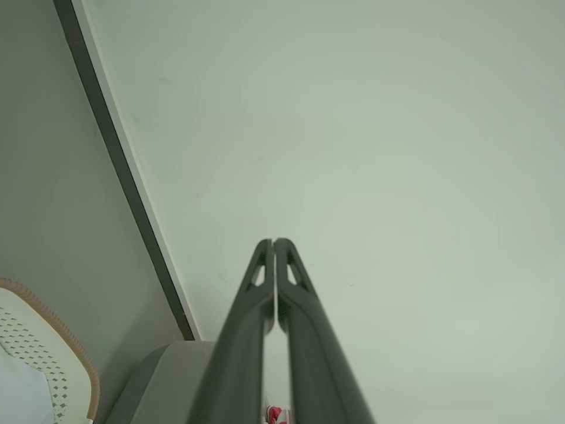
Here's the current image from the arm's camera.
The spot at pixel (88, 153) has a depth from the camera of 25 in.
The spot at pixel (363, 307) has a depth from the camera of 36 in.
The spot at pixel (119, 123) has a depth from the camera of 27 in.
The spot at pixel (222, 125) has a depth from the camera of 27 in.
